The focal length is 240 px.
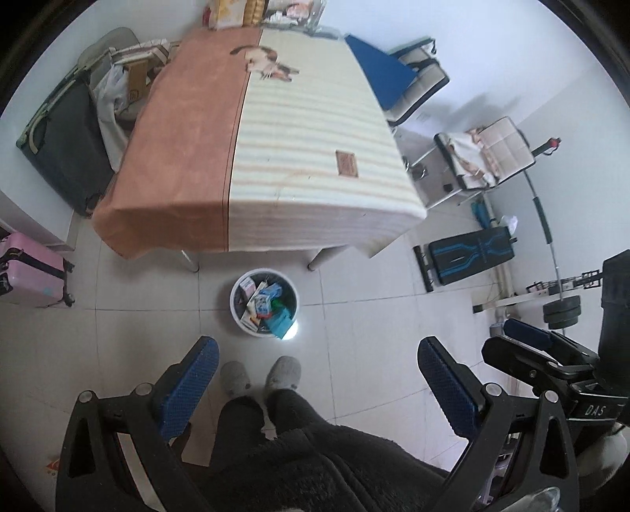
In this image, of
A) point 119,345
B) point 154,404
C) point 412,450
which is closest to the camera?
point 154,404

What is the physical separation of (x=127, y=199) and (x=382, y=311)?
1.241 m

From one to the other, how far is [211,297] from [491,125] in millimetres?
2135

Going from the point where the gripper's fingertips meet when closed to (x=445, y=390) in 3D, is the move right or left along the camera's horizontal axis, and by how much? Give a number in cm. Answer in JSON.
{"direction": "right", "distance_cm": 5.4}

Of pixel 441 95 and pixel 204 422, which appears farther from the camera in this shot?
pixel 441 95

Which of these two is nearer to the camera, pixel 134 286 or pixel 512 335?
pixel 512 335

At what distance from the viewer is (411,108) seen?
104.4cm

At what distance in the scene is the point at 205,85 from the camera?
1.551ft

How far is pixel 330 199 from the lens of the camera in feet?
1.587

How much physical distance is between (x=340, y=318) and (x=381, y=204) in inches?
30.81

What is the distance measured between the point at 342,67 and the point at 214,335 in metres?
1.234

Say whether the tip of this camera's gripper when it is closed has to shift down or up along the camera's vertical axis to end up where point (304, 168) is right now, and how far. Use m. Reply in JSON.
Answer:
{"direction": "up", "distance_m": 0.248}

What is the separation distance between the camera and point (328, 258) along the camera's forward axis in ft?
3.252

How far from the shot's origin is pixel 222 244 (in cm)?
60.4

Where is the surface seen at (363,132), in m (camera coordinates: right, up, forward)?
(0.122, 0.371, 0.581)

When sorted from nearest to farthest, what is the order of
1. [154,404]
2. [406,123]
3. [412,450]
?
[154,404] < [412,450] < [406,123]

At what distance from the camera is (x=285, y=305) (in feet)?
3.051

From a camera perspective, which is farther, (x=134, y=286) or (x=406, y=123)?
(x=406, y=123)

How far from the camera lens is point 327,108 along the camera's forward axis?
569mm

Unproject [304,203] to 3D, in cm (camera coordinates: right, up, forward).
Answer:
(-2.9, 13.0, 46.7)

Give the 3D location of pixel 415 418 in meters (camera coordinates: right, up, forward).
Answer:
(0.590, -0.915, 1.182)

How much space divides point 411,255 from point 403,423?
3.444 feet

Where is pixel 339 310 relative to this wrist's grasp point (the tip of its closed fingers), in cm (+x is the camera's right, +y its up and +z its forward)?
(10.6, -17.5, 107.9)

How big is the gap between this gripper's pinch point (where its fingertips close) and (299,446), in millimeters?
232

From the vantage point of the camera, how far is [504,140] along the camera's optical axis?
3.839 feet

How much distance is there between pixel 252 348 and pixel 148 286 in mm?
582

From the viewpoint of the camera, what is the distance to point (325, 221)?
0.552 metres
